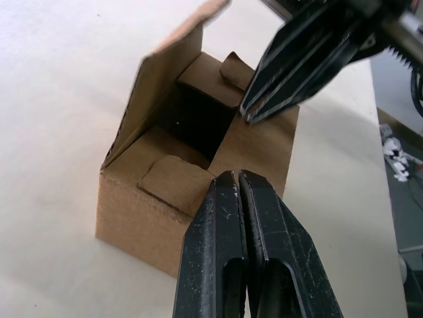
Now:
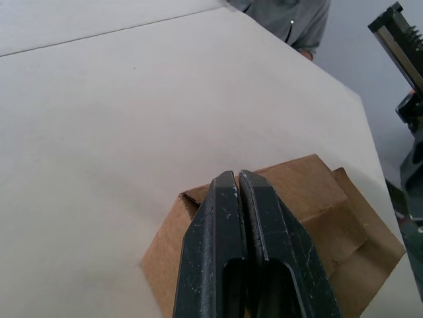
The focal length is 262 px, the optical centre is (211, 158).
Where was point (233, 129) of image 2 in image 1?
hidden
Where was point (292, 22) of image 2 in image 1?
out of view
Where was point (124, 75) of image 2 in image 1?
[86, 24]
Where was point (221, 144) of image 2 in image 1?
hidden
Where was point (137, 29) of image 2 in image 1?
out of view
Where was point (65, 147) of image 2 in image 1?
[23, 93]
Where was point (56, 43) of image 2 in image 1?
out of view
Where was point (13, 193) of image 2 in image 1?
out of view
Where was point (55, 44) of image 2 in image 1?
out of view
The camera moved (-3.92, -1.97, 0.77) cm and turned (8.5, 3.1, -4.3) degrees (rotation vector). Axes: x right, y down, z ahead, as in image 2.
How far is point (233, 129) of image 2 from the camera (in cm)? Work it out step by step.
In image 1: hidden, so can't triangulate
Depth ~ 25.4 cm
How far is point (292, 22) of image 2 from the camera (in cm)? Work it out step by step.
In image 1: out of view, so can't triangulate
Depth ~ 84.6 cm
